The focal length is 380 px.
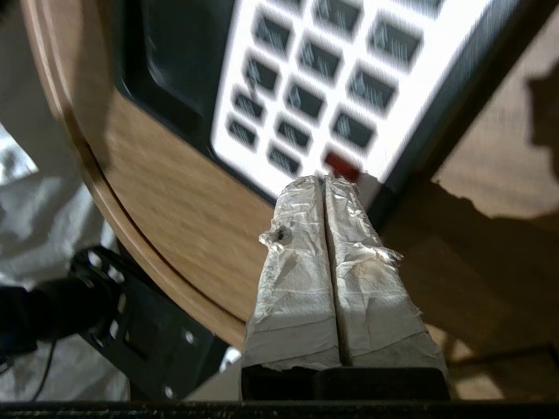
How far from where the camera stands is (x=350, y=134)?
119 mm

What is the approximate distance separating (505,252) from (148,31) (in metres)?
0.177

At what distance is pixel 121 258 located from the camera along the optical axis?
21.75 inches

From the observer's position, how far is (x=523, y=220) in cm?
12.8

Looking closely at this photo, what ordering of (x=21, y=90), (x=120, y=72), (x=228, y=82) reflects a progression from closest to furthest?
(x=228, y=82), (x=120, y=72), (x=21, y=90)

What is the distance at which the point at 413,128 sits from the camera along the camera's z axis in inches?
4.25

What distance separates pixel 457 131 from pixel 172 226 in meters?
0.177

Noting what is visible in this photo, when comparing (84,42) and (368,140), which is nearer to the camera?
(368,140)

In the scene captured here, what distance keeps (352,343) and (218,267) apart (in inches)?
6.71

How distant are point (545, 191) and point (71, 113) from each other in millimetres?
278

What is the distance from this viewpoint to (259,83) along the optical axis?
0.132 meters

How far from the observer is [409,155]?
112mm

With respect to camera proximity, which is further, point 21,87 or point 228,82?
point 21,87

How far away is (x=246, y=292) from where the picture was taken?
22.4 centimetres

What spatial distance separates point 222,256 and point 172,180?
2.15 inches

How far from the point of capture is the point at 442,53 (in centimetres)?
9.7

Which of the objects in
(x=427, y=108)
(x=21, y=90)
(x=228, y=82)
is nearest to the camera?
(x=427, y=108)

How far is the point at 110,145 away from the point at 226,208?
0.103 metres

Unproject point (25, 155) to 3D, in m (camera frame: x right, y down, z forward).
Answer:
(-0.347, -0.074, 0.513)

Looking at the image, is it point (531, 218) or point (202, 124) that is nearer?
point (531, 218)

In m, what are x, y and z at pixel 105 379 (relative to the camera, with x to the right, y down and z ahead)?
(-0.396, 0.388, 0.853)

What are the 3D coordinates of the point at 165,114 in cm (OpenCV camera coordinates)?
(-5.2, -4.4, 17.2)

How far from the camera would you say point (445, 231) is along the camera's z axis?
0.146m
